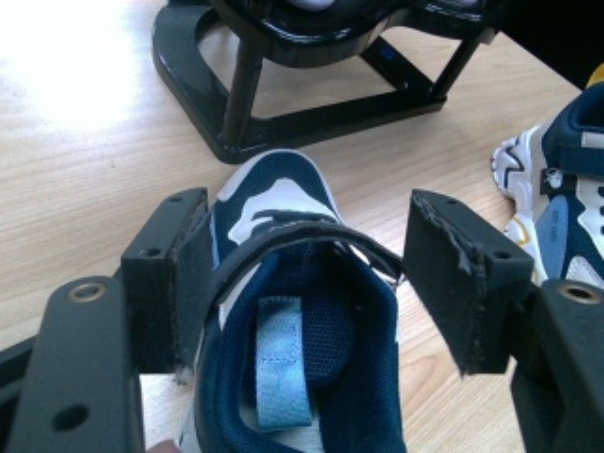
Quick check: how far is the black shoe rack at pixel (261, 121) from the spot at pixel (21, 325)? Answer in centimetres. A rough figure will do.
21 cm
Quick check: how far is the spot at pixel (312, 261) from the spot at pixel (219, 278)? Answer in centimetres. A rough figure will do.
4 cm
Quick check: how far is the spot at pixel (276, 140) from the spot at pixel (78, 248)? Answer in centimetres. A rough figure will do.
16 cm
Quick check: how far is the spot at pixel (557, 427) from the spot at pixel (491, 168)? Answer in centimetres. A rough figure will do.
37 cm
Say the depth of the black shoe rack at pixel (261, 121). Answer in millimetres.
322 mm
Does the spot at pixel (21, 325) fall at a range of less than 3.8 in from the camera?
no
